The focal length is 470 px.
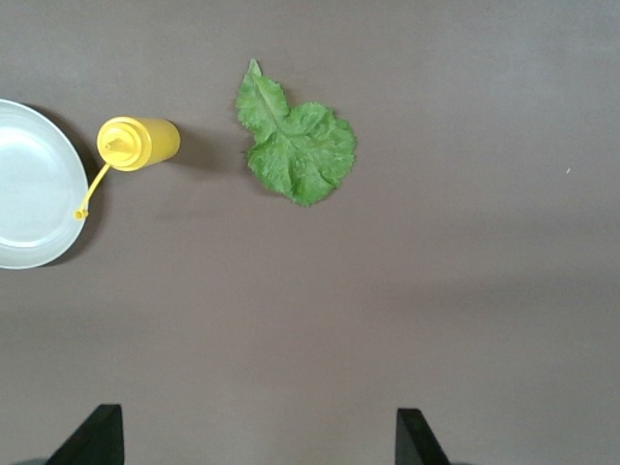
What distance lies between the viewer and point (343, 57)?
0.53 metres

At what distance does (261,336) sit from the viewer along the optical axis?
0.60m

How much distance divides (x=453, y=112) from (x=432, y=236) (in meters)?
0.15

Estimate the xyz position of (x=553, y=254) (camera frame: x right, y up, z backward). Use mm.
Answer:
(303, -28, -587)

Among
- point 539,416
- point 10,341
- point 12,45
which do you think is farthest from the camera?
point 539,416

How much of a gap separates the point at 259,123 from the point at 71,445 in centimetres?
45.2

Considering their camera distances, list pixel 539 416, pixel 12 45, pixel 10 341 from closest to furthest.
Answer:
pixel 12 45 → pixel 10 341 → pixel 539 416

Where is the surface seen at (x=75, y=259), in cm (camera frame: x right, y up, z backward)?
(-29.6, -3.4, -57.5)

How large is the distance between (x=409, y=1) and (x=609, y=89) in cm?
25.1

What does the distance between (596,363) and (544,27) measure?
0.43m

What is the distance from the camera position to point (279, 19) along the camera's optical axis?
520 mm

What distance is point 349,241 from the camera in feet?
1.90

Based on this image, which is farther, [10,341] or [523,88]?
[10,341]

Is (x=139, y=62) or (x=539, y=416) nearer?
(x=139, y=62)

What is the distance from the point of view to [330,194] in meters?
0.56

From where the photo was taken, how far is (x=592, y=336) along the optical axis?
61.2 centimetres

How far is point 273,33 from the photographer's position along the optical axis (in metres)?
0.52

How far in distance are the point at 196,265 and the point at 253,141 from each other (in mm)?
169

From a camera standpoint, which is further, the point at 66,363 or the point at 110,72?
the point at 66,363

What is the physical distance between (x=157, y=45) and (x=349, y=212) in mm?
292

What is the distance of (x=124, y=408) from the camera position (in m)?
0.62

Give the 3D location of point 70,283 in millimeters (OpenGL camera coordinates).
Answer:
(-307, -65, -582)

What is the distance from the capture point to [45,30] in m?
0.52
